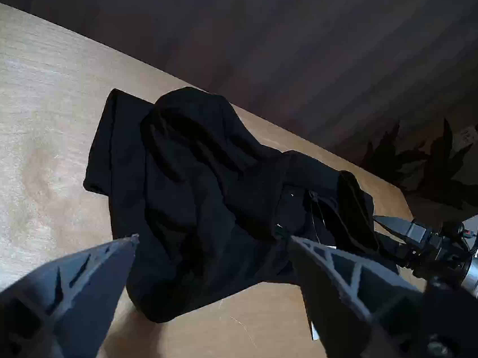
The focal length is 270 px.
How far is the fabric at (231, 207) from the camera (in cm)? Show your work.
Actual span ≈ 20.3 cm
Endpoints: (197, 89), (254, 283)
Span in pixels = √((254 - 197)² + (283 - 89)²) = 202 px
Distance = focal length · actual span / span in pixels = 270 · 20.3 / 202 = 27.1 cm
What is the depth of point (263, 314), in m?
0.26
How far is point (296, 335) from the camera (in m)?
0.27
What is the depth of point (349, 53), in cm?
99.7
